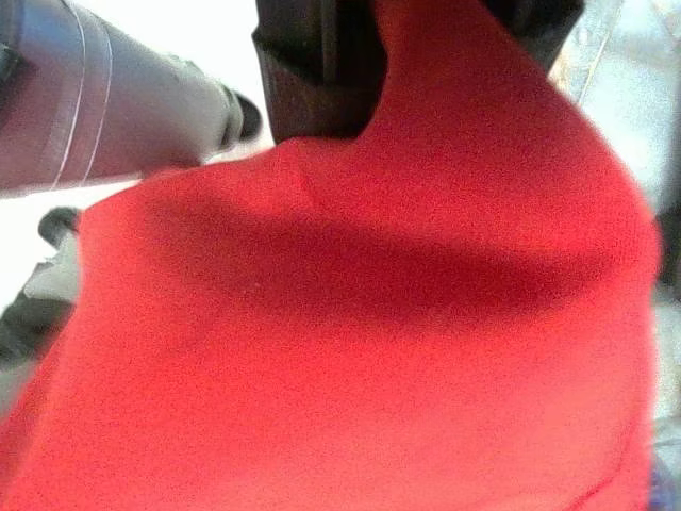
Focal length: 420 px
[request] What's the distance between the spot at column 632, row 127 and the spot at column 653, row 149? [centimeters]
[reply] 6.1 cm.
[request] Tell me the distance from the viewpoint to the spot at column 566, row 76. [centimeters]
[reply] 66.9 cm.
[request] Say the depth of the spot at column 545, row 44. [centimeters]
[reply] 6.0 cm.
